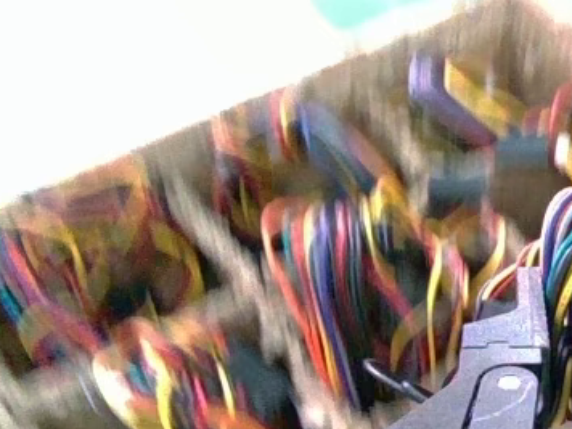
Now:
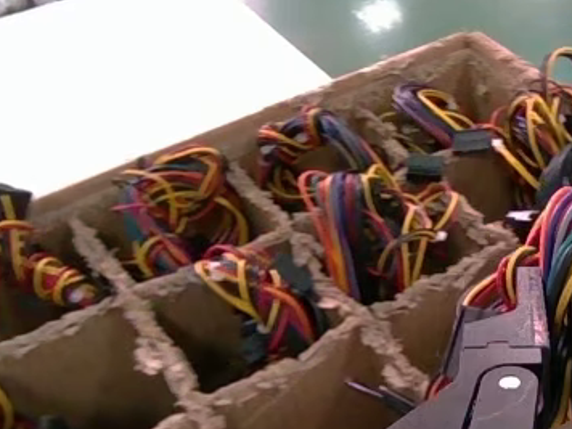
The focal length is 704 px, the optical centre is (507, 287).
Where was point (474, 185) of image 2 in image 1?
[523, 208]
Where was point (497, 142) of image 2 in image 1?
[562, 143]
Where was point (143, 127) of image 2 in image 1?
[102, 105]
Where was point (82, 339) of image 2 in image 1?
out of view
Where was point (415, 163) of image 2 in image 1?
[441, 183]
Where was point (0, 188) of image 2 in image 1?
out of view
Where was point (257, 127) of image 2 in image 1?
[211, 135]
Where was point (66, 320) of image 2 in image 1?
out of view
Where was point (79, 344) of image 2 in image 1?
out of view
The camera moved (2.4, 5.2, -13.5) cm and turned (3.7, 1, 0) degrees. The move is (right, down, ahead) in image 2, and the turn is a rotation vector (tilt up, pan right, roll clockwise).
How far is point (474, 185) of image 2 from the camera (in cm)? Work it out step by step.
Match in image 1: (523, 208)
Lens distortion: small
Corrected for the turn = (523, 208) rotated by (-3.7, -1, 0) degrees = (511, 254)
Disparity in y = 254 - 185 = 69 px
Pixels from centre = 254 - 287 = -33 px
Depth = (focal length · move down - pixels from centre · move ahead) / disparity = (704 · 5.2 - (-33) · (-13.5)) / 69 = (3660.8 - 445.5) / 69 = 3215.3 / 69 = 46.6 cm
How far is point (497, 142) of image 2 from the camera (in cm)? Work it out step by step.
Match in image 1: (562, 143)
Lens distortion: small
Corrected for the turn = (562, 143) rotated by (-3.7, -1, 0) degrees = (549, 190)
Disparity in x = 549 - 497 = 52 px
Pixels from centre = 549 - 507 = 42 px
Depth = (focal length · move right - pixels from centre · move ahead) / disparity = (704 · 2.4 - 42 · (-13.5)) / 52 = (1689.6 - (-567)) / 52 = 2256.6 / 52 = 43.4 cm
